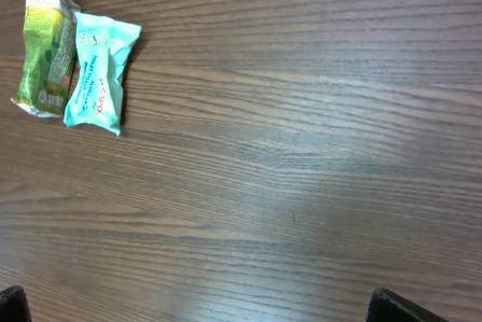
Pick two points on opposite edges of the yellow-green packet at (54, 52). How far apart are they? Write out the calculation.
True size ≈ 5.0 cm
Opposite edges: (26, 49), (74, 55)
Size in pixels = sqrt((74 - 26)^2 + (55 - 49)^2) = 48 px
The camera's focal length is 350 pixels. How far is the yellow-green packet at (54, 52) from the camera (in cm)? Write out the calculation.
Depth = focal length * true size / size in pixels = 350 * 5.0 / 48 = 36.5 cm
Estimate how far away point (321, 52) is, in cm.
33.0
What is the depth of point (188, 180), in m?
0.381
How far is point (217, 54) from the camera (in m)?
0.363
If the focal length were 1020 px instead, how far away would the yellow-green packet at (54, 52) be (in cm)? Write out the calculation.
Depth = focal length * true size / size in pixels = 1020 * 5.0 / 48 = 106.2 cm
